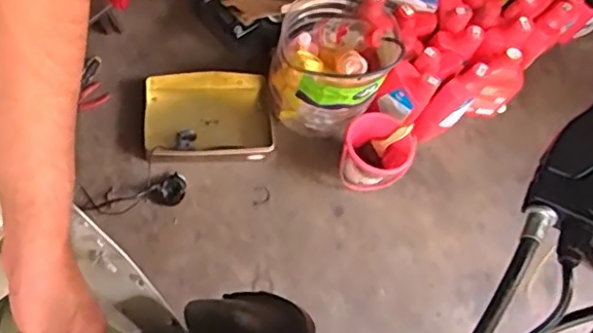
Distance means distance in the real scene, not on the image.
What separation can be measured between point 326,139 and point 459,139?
0.37 m

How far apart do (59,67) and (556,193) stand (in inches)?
11.40

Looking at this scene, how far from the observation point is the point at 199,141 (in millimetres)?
1421

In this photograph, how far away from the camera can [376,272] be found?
55.61 inches

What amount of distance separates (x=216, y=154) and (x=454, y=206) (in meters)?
0.64

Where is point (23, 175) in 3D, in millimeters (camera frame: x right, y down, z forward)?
(-188, 6, 376)

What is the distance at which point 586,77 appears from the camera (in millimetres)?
1711

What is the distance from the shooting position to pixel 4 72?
35.6 cm

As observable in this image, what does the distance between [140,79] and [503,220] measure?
3.267ft

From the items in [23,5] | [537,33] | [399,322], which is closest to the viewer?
[23,5]

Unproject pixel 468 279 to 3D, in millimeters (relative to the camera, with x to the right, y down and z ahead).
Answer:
(386, 260, 1462)

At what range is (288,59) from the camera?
4.326 ft

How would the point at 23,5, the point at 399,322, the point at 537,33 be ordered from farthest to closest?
1. the point at 537,33
2. the point at 399,322
3. the point at 23,5

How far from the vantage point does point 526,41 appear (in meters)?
1.51

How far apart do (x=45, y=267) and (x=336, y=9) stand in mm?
1129

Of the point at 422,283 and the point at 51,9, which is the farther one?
the point at 422,283

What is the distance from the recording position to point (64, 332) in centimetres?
40.9

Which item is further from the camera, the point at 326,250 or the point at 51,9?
the point at 326,250

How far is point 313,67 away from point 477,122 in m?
0.55

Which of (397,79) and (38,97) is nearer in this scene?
(38,97)

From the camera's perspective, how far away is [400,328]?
53.24 inches

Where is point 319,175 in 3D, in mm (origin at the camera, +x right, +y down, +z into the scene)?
(48, 20, 1472)

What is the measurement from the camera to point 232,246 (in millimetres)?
1340
